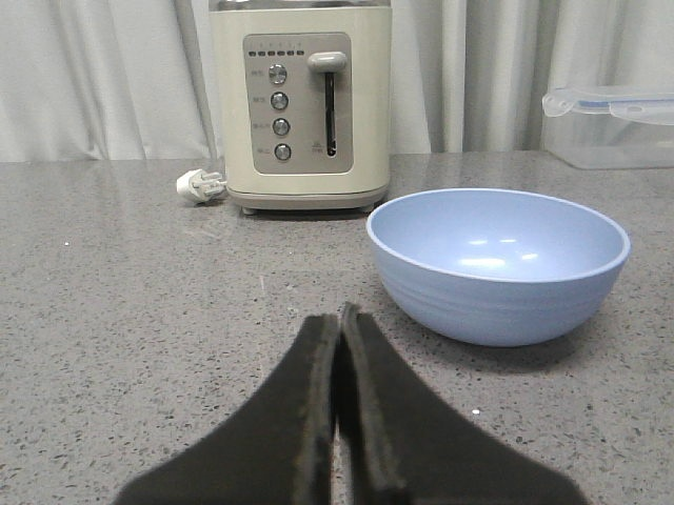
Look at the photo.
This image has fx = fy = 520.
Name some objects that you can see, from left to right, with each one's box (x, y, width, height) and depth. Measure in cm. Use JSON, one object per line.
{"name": "white power plug", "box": [176, 169, 50, 34], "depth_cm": 48.6}
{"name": "cream toaster", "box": [210, 0, 182, 213], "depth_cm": 40.4}
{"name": "blue bowl", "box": [366, 188, 264, 158], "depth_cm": 33.1}
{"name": "clear plastic container", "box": [542, 86, 132, 82], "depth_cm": 55.9}

